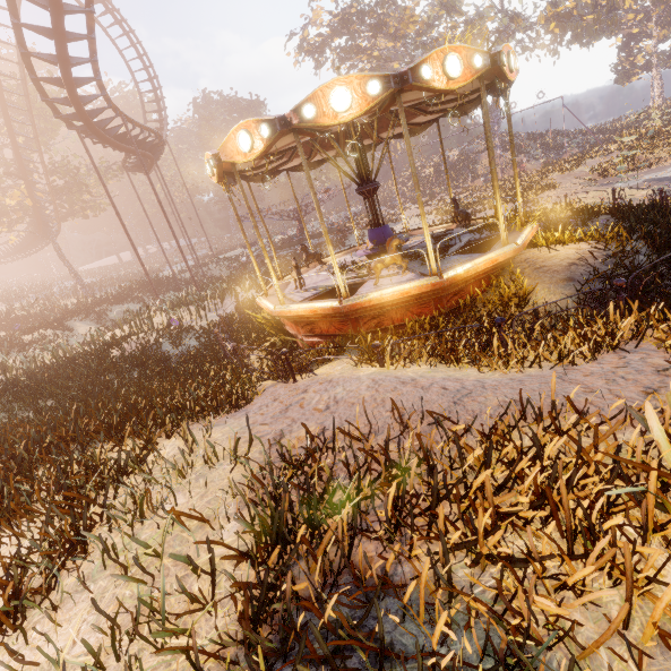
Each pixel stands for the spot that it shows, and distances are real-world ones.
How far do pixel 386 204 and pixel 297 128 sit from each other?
48904 millimetres

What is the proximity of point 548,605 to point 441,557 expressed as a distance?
54cm

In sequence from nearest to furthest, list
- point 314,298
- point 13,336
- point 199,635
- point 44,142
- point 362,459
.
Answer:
point 199,635, point 362,459, point 314,298, point 13,336, point 44,142

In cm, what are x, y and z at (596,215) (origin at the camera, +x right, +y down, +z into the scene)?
(824, -379, 1118)

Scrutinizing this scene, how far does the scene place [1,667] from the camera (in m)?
2.46

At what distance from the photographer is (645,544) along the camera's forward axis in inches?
83.5

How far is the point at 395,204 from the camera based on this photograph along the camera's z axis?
48571mm

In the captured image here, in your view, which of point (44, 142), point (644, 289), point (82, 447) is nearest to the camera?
point (82, 447)

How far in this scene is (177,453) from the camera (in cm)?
466

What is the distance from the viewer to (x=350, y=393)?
5191 mm

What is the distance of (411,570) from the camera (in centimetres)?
231

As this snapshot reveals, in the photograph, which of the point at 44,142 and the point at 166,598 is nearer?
the point at 166,598

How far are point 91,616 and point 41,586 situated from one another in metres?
0.69

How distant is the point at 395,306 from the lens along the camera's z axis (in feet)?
24.9

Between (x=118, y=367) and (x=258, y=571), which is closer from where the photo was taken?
(x=258, y=571)

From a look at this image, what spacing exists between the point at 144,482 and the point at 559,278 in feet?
25.7

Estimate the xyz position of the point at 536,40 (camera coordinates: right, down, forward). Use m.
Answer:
(30.19, -44.28, 52.64)

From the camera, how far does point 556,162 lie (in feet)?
123

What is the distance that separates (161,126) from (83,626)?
3998 centimetres

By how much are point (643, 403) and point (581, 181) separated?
24669 mm

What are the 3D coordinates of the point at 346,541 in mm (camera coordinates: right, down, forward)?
(80, 1404, 2512)

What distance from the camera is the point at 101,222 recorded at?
228ft

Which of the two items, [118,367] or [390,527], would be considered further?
[118,367]
